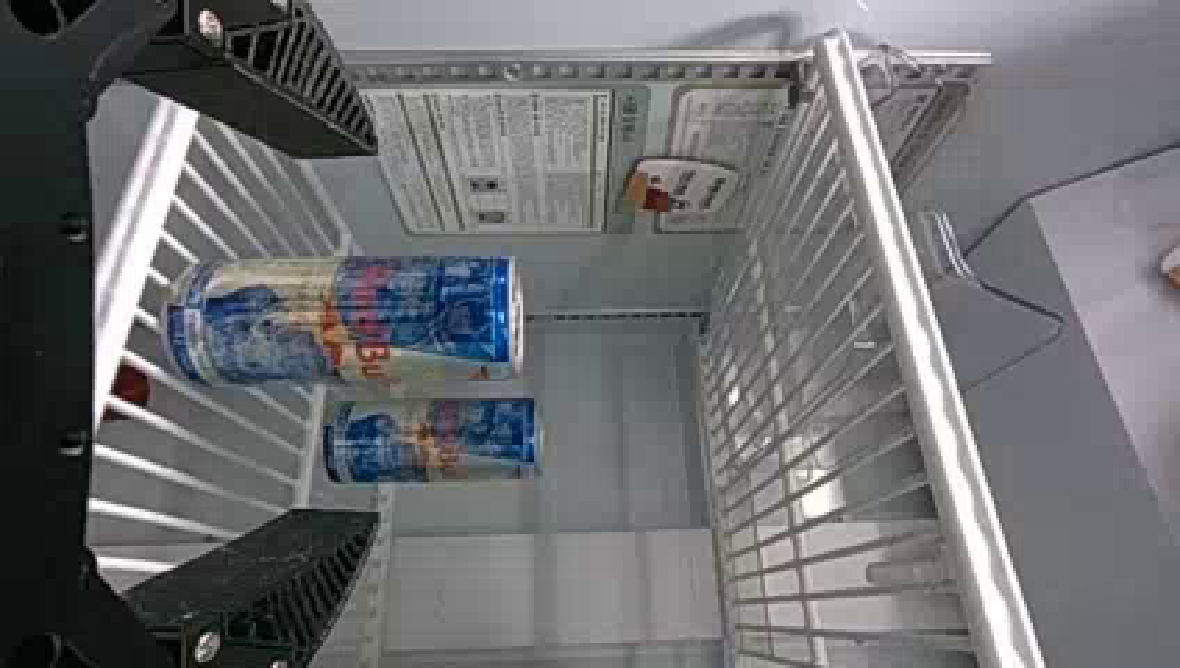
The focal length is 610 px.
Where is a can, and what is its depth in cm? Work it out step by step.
Position in the image: (354, 321)
Endpoints: (162, 320), (521, 320)
Size in pixels = 521 - 162 = 359 px
Real size ~ 13.7 cm
Depth = focal length * real size / size in pixels = 610 * 13.7 / 359 = 23.3 cm
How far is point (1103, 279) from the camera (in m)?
0.386
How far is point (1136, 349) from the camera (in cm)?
36.6
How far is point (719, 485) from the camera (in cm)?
50.6
